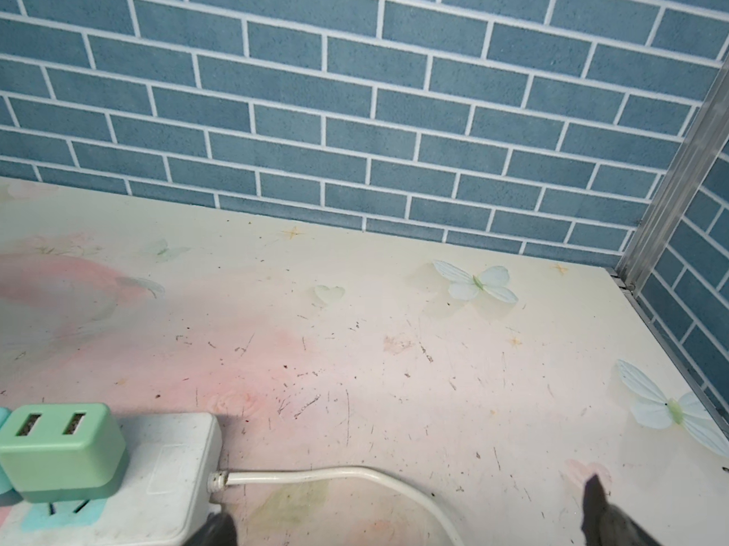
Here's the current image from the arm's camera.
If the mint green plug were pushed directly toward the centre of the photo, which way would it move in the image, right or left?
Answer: right
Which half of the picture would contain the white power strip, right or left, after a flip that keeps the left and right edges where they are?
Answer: left
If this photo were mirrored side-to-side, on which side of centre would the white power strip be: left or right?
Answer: right
